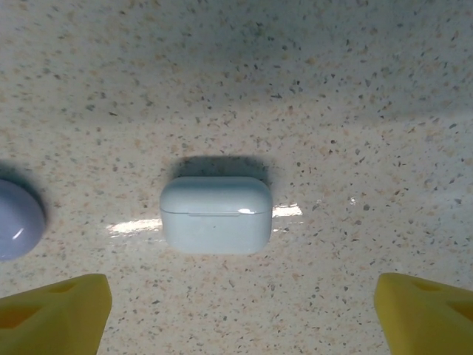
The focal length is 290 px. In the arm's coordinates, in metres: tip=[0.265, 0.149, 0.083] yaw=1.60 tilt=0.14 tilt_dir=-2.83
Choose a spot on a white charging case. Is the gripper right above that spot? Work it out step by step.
White charging case: pixel (211, 214)
Where the gripper would land: (245, 212)
Offset right in the picture ~ -0.018 m
Offset up in the picture ~ -0.001 m
Picture right, in the arm's axes = (cos(yaw), sin(yaw)) = (cos(1.60), sin(1.60)) = (-0.029, 1.000)
Picture up, in the arm's axes = (-sin(yaw), cos(yaw)) = (-1.000, -0.029)
Move = offset right * picture right + offset up * picture up = -0.018 * (-0.029, 1.000) + (-0.001) * (-1.000, -0.029) = (0.002, -0.018) m
Target = tip + move = (0.265, 0.149) + (0.002, -0.018) = (0.267, 0.131) m
Length of the move = sqrt(0.002**2 + (-0.018)**2) = 0.018 m
Lined up (within 0.02 m)? 0.018 < 0.02, so yes
